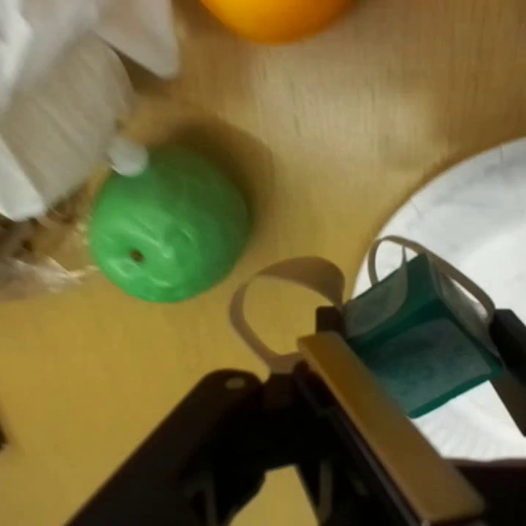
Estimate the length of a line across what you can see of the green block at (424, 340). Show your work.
True span ≈ 3.8 cm
Opposite edges: (383, 280), (460, 393)
Apparent span = √((460 - 383)² + (393 - 280)²) = 137 px
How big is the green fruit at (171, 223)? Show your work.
True span ≈ 8.2 cm
Opposite edges: (97, 266), (235, 188)
Apparent span = √((235 - 97)² + (266 - 188)²) = 159 px
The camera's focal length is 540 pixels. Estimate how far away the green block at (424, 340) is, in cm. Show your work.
Depth = focal length × true span / apparent span = 540 × 3.8 / 137 = 15.0 cm
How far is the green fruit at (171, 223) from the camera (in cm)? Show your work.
Depth = focal length × true span / apparent span = 540 × 8.2 / 159 = 27.8 cm
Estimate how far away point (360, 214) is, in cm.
29.0
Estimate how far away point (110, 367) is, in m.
0.424
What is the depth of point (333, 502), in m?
0.103
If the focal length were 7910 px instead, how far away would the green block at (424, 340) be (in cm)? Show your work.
Depth = focal length × true span / apparent span = 7910 × 3.8 / 137 = 219.4 cm
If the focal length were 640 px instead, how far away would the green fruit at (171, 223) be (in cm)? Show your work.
Depth = focal length × true span / apparent span = 640 × 8.2 / 159 = 33.0 cm
